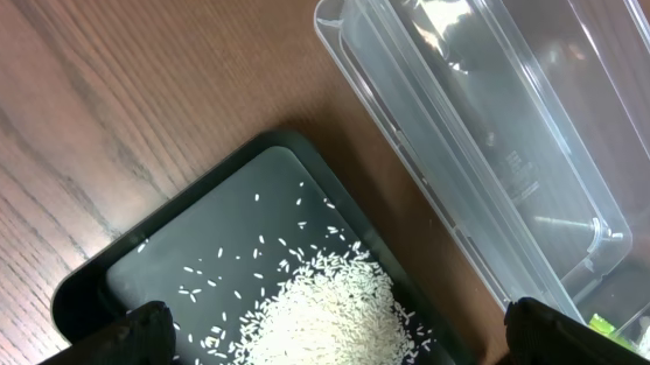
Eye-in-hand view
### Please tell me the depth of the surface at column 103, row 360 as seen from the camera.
about 6.9 cm

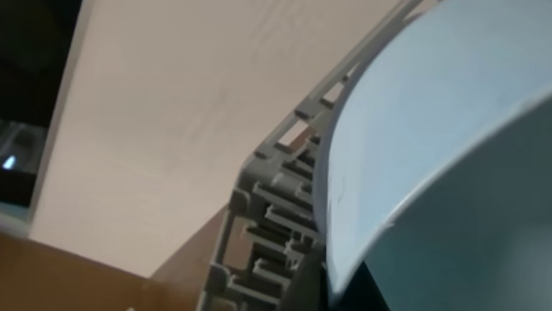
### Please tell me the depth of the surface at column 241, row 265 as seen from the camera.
about 47.4 cm

